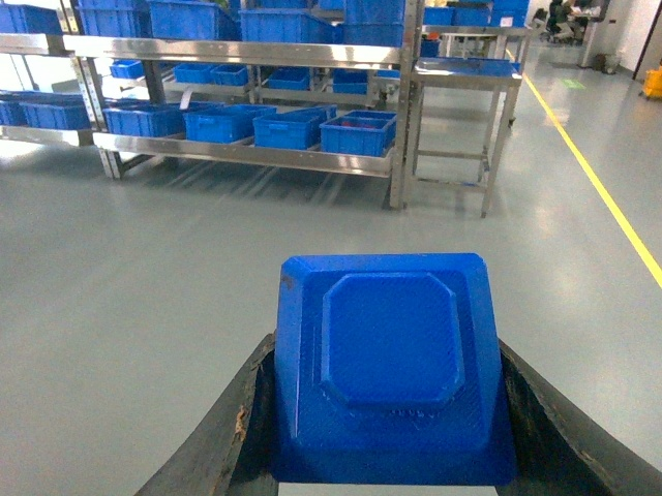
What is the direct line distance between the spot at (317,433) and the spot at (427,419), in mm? 19 millimetres
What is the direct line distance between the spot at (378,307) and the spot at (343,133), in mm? 2220 millimetres
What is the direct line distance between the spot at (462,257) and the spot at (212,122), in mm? 2569 millimetres
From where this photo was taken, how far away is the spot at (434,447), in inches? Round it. 3 inches
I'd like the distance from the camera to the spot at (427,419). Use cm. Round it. 7 centimetres
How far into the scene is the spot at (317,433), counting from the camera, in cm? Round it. 7 centimetres
